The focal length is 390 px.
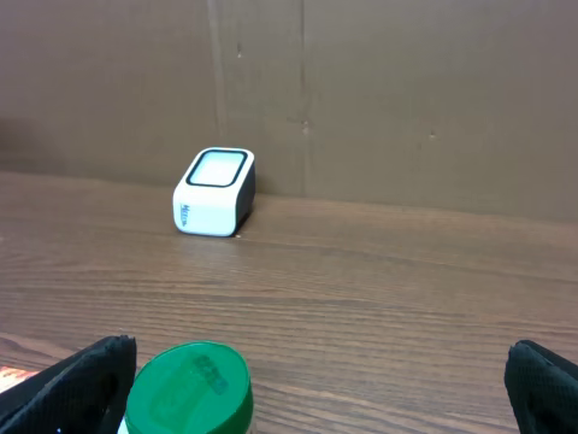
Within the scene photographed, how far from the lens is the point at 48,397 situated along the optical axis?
0.07 m

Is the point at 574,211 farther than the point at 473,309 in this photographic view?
Yes

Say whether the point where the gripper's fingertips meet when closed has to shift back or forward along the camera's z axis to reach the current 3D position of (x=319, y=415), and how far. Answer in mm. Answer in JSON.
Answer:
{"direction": "forward", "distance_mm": 192}

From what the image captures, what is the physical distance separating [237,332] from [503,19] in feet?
1.62

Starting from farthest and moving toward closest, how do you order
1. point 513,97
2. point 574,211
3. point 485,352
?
point 574,211
point 513,97
point 485,352

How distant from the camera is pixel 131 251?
0.52m

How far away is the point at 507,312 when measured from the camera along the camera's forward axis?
1.236 ft

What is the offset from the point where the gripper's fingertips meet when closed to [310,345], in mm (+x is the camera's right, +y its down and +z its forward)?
(12, 81, 256)

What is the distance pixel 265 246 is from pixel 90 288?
0.663 feet

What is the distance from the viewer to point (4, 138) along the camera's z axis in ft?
2.63

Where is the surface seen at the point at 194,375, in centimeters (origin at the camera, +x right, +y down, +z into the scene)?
(-5.2, 8.8, 22.3)

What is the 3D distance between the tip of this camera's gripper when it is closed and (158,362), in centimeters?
16.7

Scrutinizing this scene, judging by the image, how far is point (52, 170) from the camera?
802 millimetres

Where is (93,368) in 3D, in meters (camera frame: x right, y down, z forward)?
(-0.040, 0.031, 0.084)

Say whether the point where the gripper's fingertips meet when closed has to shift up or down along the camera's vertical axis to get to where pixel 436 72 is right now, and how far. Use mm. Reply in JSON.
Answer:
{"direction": "up", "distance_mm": 233}

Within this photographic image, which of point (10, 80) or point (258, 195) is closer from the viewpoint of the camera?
point (258, 195)

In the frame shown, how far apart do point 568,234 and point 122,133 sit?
0.74m

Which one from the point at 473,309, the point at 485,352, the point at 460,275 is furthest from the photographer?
the point at 460,275

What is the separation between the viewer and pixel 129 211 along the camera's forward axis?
0.62 metres

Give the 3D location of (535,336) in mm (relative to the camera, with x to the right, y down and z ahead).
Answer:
(230, 112, 344)

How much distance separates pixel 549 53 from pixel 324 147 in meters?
0.33

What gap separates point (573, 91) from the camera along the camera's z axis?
0.48 metres

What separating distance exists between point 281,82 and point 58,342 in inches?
17.06

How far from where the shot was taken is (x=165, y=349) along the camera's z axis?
356 millimetres

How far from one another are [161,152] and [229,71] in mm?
198

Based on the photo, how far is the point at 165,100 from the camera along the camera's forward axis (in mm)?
663

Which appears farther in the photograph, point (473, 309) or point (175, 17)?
point (175, 17)
